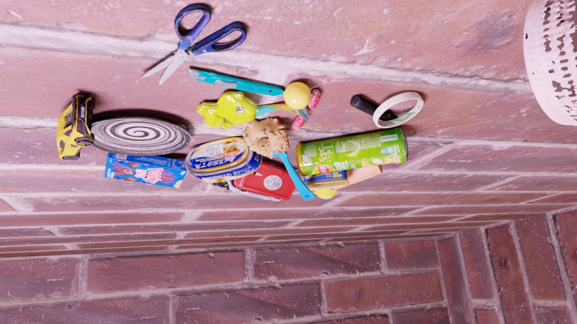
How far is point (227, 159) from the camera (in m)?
0.794
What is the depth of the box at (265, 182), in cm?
99.9
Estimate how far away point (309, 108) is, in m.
0.687
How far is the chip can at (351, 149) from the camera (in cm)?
84.4
